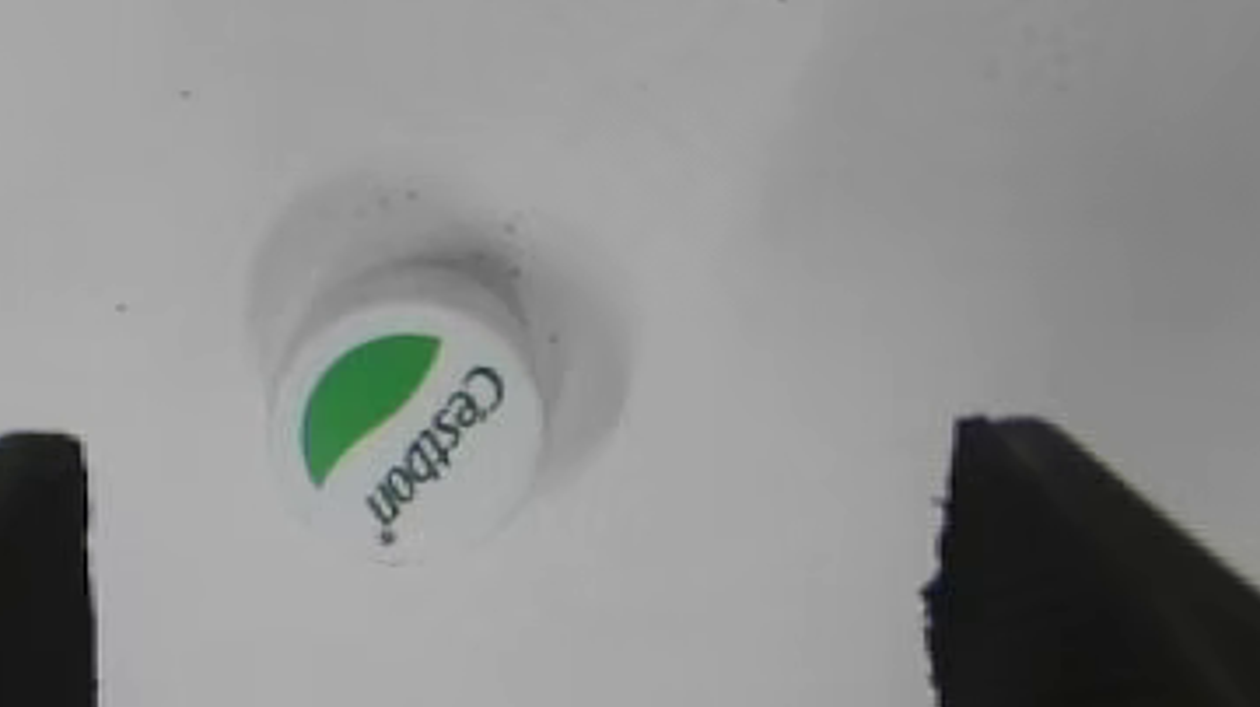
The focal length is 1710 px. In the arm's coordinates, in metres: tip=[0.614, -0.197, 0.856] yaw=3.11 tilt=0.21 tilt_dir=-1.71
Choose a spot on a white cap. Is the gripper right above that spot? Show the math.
White cap: pixel (407, 407)
Going straight down, the gripper lands at: (501, 278)
Offset right in the image ≈ -0.011 m
Offset up in the image ≈ -0.012 m
Image right, in the arm's axes = (cos(yaw), sin(yaw)) = (cos(3.11), sin(3.11)) = (-1.000, 0.032)
Image up, in the arm's axes = (-sin(yaw), cos(yaw)) = (-0.032, -1.000)
Move = offset right × image right + offset up × image up = -0.011 × (-1.000, 0.032) + (-0.012) × (-0.032, -1.000) = (0.011, 0.012) m
New position = tip + move = (0.614, -0.197) + (0.011, 0.012) = (0.625, -0.185) m
Length of the move = √(0.011² + 0.012²) = 0.016 m
Lined up (within 0.02 m)? 0.016 < 0.02, so yes
